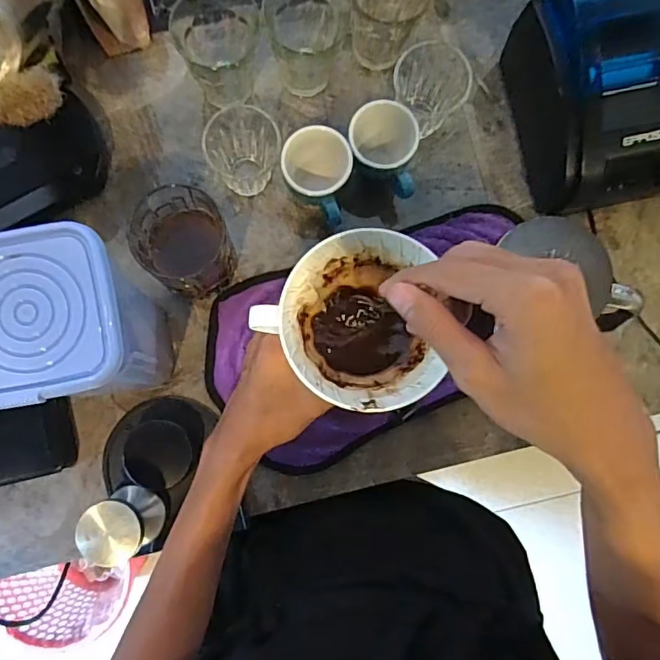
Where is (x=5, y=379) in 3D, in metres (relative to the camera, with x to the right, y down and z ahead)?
(-0.201, 0.032, 0.300)

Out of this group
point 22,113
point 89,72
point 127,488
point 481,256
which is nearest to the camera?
point 481,256

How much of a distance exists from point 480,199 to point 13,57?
1.373ft

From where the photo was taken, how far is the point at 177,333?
0.507m

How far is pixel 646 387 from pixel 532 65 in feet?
1.064

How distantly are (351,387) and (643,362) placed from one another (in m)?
0.349

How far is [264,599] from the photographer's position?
395mm

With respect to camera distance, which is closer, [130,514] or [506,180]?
[130,514]

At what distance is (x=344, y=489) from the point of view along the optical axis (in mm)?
490

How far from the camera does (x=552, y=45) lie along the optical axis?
18.82 inches

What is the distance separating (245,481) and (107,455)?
0.172 m

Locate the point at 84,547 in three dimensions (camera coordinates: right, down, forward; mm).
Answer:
(-199, 177, 385)

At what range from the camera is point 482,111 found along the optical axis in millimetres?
557

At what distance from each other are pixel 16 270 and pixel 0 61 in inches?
6.31

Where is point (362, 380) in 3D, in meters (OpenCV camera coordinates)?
(0.020, 0.036, 0.349)

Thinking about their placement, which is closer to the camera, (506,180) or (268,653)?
(268,653)

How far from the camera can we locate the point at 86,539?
383 millimetres

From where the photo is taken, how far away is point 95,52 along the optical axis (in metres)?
0.535

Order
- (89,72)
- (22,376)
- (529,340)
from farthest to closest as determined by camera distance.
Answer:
(89,72), (22,376), (529,340)

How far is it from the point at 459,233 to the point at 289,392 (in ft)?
0.829

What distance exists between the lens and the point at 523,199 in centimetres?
54.3

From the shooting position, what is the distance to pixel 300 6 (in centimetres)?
53.4

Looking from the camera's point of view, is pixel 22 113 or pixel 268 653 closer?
pixel 268 653
